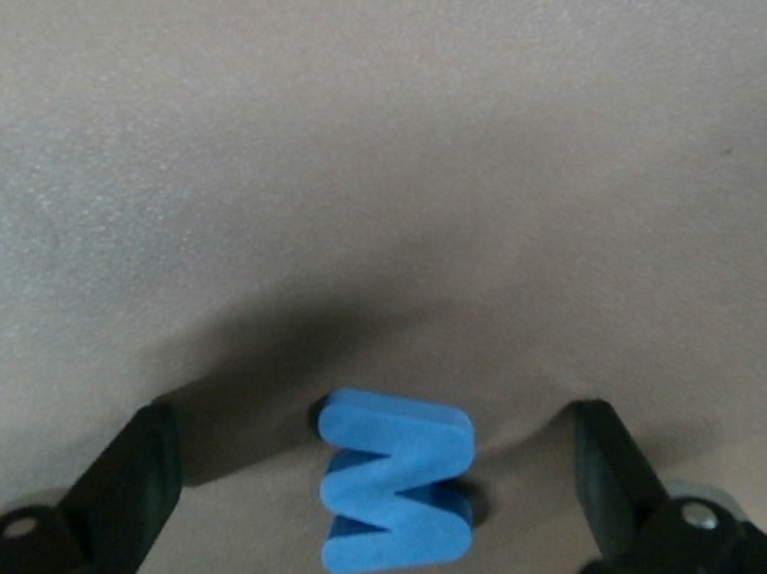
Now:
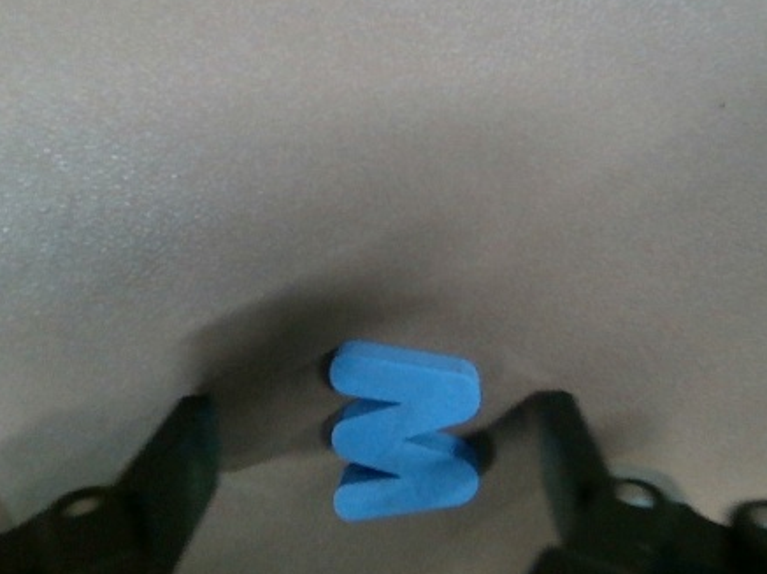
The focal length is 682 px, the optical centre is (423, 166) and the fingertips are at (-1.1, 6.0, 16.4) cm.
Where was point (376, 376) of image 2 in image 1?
[365, 427]
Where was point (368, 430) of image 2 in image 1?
[356, 483]
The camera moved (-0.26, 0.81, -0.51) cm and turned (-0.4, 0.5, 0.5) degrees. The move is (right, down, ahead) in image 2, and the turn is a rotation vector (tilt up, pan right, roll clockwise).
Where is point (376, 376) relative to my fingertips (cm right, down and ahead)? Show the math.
In image 1: (365, 427)
Lens distortion: small
Without the rotation = (365, 427) rotated by (0.4, -0.5, -0.5) degrees = (361, 422)
Shift in y = 422 - 376 = 46 px
Pixels from centre = 422 - 166 = 256 px
Depth = (focal length · move down - pixels from centre · move ahead) / shift = (682 · 0.81 - 256 · (-0.51)) / 46 = (552.42 - (-130.56)) / 46 = 682.98 / 46 = 14.8 cm
Right of the camera = (x - centre x) · depth / focal length = (376 - 423) · 14.8 / 682 = -1.0 cm
Down from the camera = (y - centre y) · depth / focal length = (376 - 166) · 14.8 / 682 = 4.6 cm
From the fingertips = (right, down, depth) - fingertips = (-1.0, 4.6, 14.8) - (-1.1, 6.0, 16.4) = (0.1, -1.4, -1.6) cm
Would closing now pinch that exact spot? maybe
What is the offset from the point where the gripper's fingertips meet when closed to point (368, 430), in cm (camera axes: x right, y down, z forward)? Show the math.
In image 1: (356, 483)
Lens distortion: small
Without the rotation = (356, 483) rotated by (0.4, -0.5, -0.5) degrees = (353, 478)
Shift in y = 478 - 430 = 48 px
Pixels from centre = 478 - 166 = 312 px
Depth = (focal length · move down - pixels from centre · move ahead) / shift = (682 · 0.81 - 312 · (-0.51)) / 48 = (552.42 - (-159.12)) / 48 = 711.54 / 48 = 14.8 cm
Right of the camera = (x - centre x) · depth / focal length = (368 - 423) · 14.8 / 682 = -1.2 cm
Down from the camera = (y - centre y) · depth / focal length = (430 - 166) · 14.8 / 682 = 5.7 cm
From the fingertips = (right, down, depth) - fingertips = (-1.2, 5.7, 14.8) - (-1.1, 6.0, 16.4) = (-0.1, -0.3, -1.6) cm
Would closing now pinch that exact spot? yes
